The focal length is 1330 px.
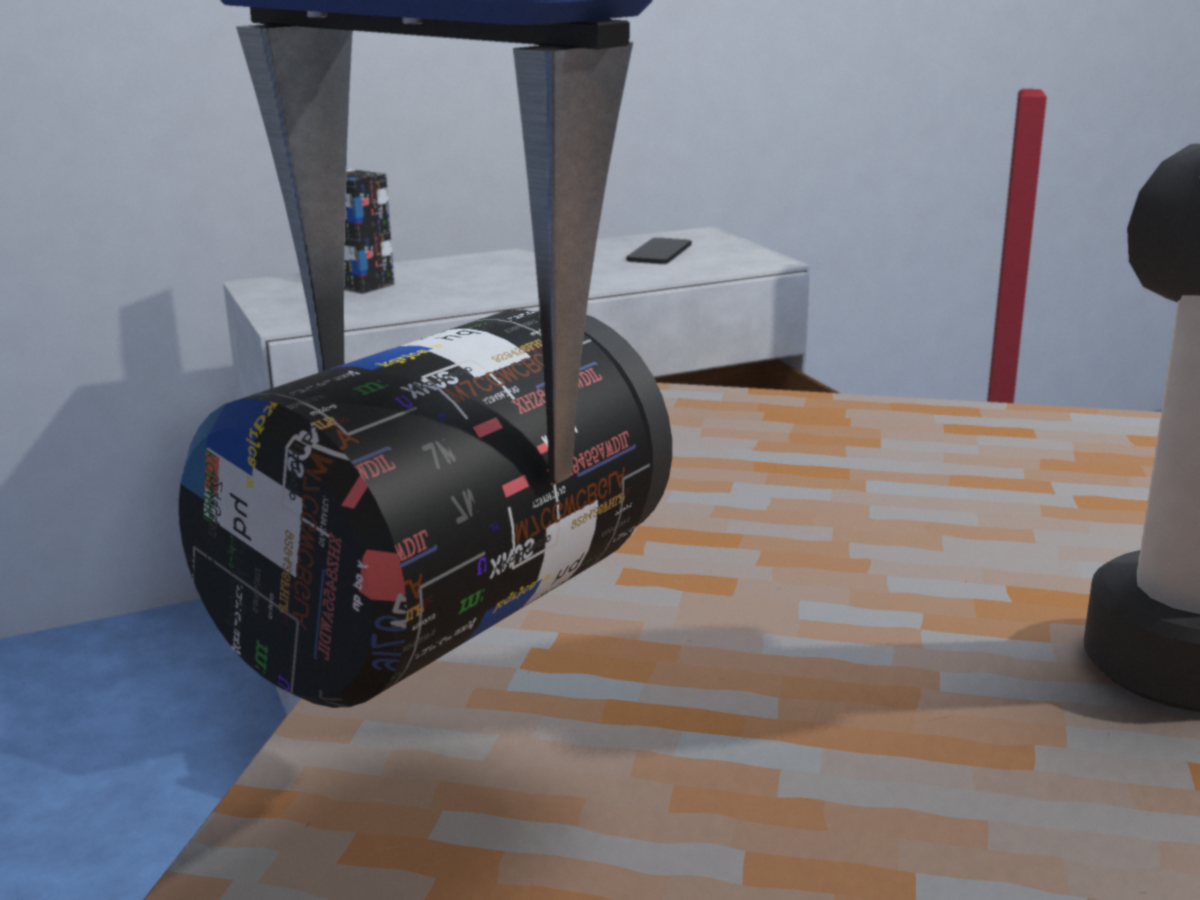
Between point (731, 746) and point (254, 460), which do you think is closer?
point (254, 460)

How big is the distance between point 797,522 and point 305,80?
37.0 centimetres

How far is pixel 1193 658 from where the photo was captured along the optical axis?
49.3 centimetres

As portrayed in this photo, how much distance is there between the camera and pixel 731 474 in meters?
0.72

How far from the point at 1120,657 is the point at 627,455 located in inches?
9.38

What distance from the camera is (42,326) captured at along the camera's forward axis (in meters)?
2.16

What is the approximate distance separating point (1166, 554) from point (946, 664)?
0.10 m

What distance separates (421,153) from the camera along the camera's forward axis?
2.32 meters

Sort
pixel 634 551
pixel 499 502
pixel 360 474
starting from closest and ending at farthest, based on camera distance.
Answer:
pixel 360 474 < pixel 499 502 < pixel 634 551

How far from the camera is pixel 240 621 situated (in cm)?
36.5

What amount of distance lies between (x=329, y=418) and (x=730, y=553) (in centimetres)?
33.3

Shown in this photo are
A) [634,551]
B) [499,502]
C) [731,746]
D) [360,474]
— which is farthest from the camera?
[634,551]

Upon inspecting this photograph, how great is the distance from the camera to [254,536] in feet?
1.15

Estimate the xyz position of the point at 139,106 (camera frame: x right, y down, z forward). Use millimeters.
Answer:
(-733, -547, 2111)

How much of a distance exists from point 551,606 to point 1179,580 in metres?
0.26

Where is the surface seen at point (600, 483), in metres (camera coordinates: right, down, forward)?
(0.000, 0.010, 0.389)

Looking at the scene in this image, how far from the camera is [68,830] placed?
1.82 meters

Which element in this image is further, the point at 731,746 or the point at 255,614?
the point at 731,746

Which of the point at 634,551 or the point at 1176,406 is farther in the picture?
the point at 634,551

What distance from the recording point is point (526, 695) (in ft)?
1.71

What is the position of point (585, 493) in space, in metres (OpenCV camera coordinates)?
(-0.004, 0.013, 0.383)

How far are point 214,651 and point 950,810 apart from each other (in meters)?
1.98

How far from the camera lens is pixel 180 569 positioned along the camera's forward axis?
2.40 meters
